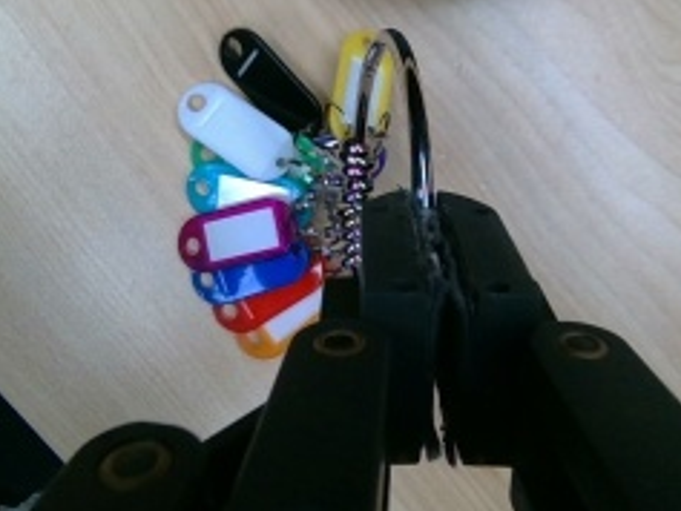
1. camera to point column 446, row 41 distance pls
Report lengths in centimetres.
The camera is 23cm from point column 446, row 41.
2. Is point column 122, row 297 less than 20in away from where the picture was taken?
Yes.
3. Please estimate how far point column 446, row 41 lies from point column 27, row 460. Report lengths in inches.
Straight line: 10in.
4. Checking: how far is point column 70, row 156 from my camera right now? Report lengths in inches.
Looks like 9in.
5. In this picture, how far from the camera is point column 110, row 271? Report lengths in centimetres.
Close to 24cm.
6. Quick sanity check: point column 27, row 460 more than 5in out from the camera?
Yes.
